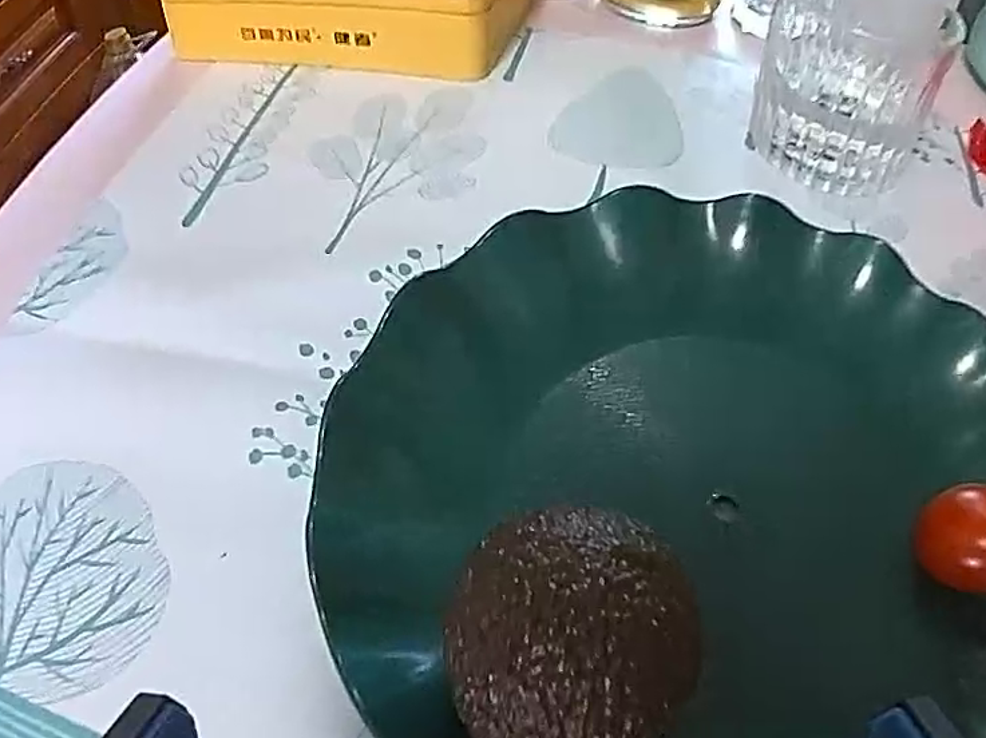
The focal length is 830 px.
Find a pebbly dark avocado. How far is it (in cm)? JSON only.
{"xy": [570, 666], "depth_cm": 16.6}
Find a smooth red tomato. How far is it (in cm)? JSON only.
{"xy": [974, 536], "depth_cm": 21.5}
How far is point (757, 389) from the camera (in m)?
0.27
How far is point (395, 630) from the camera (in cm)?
21.0
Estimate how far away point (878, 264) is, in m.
0.28
